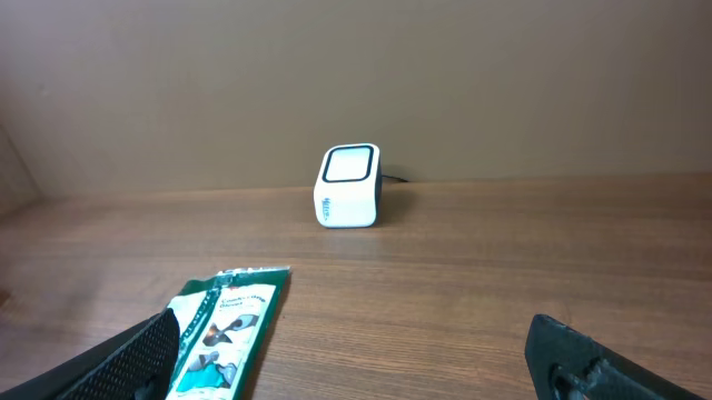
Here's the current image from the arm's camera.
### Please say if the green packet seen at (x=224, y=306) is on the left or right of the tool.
left

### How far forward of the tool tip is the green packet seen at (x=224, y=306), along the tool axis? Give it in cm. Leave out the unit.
22.3

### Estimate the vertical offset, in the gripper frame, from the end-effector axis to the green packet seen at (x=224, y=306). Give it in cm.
18.8 down

